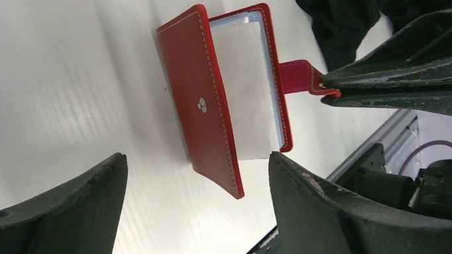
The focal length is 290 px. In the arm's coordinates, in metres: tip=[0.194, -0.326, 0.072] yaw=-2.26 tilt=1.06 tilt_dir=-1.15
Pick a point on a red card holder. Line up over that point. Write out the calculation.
Red card holder: pixel (187, 63)
Spot straight below the gripper: (140, 151)
Gap right in the picture ≈ 0.013 m
Gap up in the picture ≈ 0.057 m
Picture right, in the arm's axes = (cos(yaw), sin(yaw)) = (cos(-2.26), sin(-2.26)) = (-0.636, -0.772)
Picture up, in the arm's axes = (-sin(yaw), cos(yaw)) = (0.772, -0.636)
Move = gap right × picture right + gap up × picture up = 0.013 × (-0.636, -0.772) + 0.057 × (0.772, -0.636) = (0.036, -0.046) m
New position = tip + move = (0.194, -0.326) + (0.036, -0.046) = (0.230, -0.372) m
Length of the move = √(0.036² + (-0.046)²) = 0.058 m
Lined up before the move (within 0.02 m)? 0.058 ≥ 0.02, so no
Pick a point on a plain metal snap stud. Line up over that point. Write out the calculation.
Plain metal snap stud: pixel (201, 103)
Spot straight below the gripper: (140, 151)
Gap right in the picture ≈ 0.021 m
Gap up in the picture ≈ 0.031 m
Picture right, in the arm's axes = (cos(yaw), sin(yaw)) = (cos(-2.26), sin(-2.26)) = (-0.636, -0.772)
Picture up, in the arm's axes = (-sin(yaw), cos(yaw)) = (0.772, -0.636)
Move = gap right × picture right + gap up × picture up = 0.021 × (-0.636, -0.772) + 0.031 × (0.772, -0.636) = (0.011, -0.036) m
New position = tip + move = (0.194, -0.326) + (0.011, -0.036) = (0.205, -0.362) m
Length of the move = √(0.011² + (-0.036)²) = 0.038 m
Lined up before the move (within 0.02 m)? 0.038 ≥ 0.02, so no
